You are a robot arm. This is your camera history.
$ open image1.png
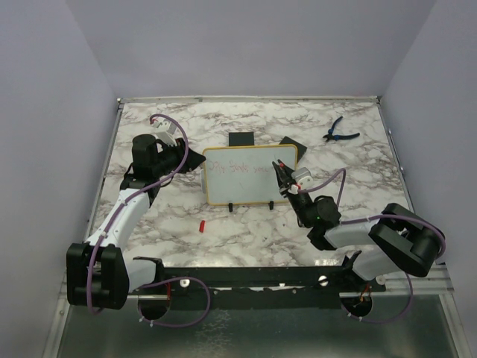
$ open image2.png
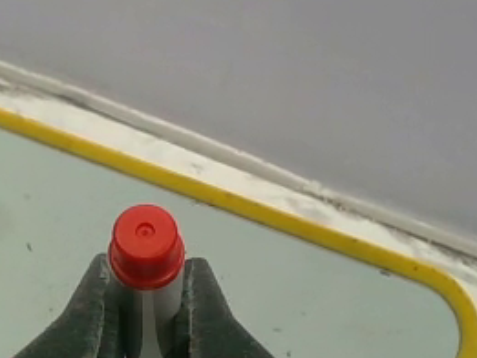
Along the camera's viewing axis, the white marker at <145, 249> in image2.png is 3.9 in out.
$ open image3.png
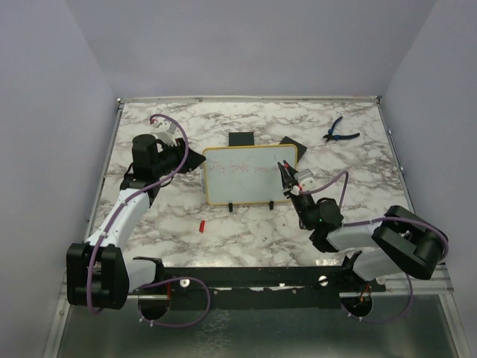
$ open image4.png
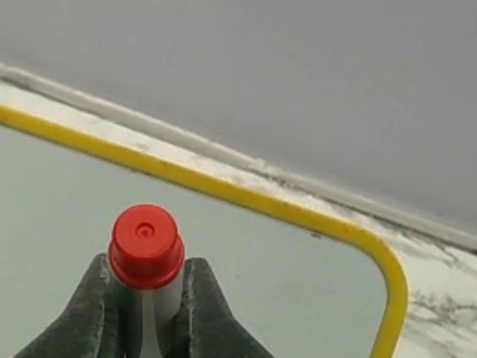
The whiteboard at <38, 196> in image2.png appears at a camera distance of 8.8 in.
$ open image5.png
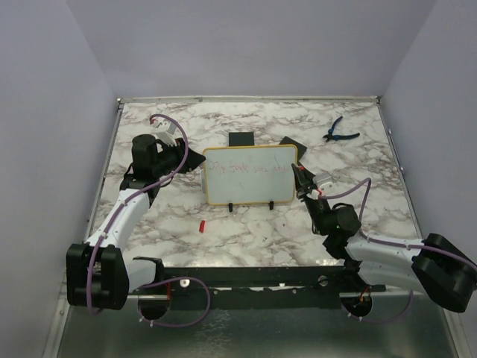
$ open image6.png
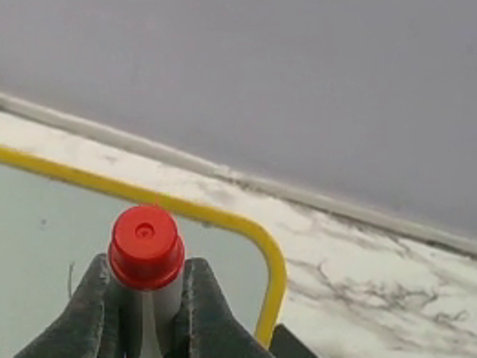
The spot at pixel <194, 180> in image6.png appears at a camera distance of 26.3 in.
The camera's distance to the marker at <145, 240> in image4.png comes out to 4.2 in.
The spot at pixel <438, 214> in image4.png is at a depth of 25.7 in.
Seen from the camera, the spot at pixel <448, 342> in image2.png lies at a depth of 7.8 in.
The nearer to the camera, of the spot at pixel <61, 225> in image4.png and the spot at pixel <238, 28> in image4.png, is the spot at pixel <61, 225> in image4.png.
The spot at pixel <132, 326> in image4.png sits 4.7 in from the camera.
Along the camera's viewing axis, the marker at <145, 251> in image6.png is 3.8 in out.
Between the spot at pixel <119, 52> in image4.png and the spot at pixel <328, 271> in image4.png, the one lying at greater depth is the spot at pixel <119, 52> in image4.png.
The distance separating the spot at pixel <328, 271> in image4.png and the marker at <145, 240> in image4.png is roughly 4.3 in.
